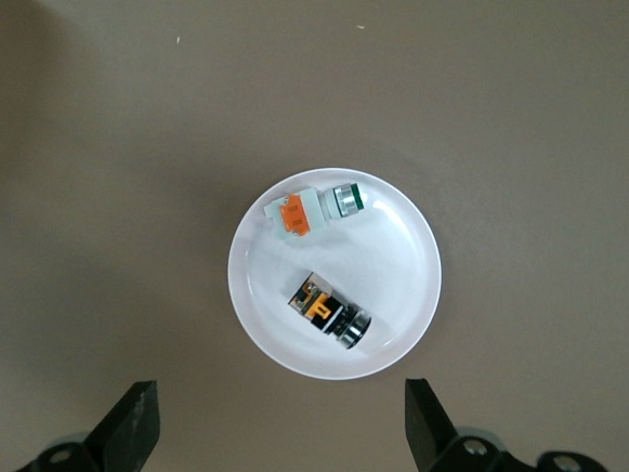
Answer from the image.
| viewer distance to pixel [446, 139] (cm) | 36 |
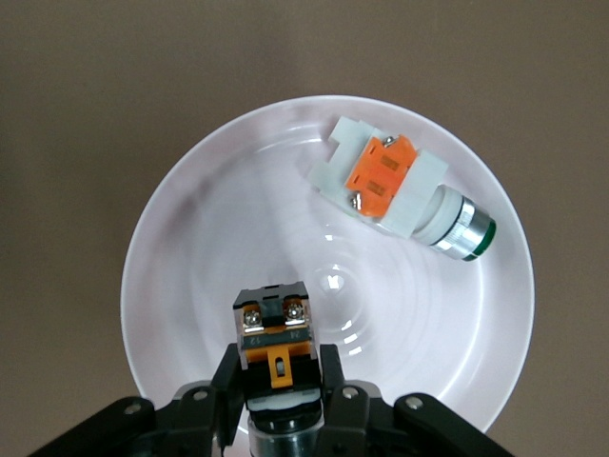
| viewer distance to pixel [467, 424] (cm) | 10 |
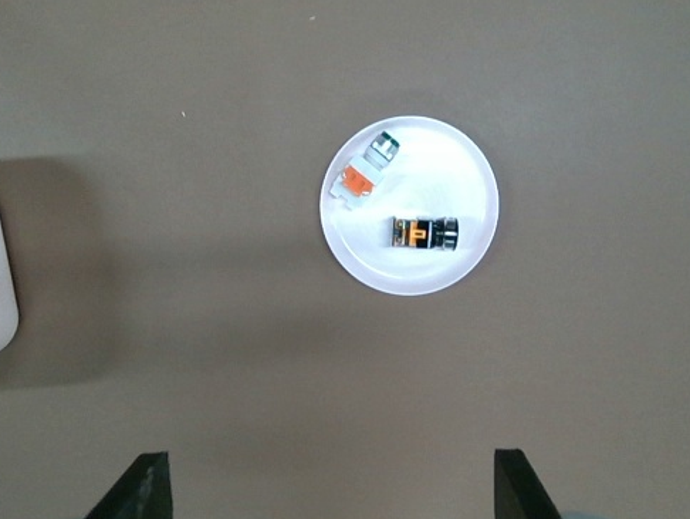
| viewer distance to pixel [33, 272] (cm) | 63 |
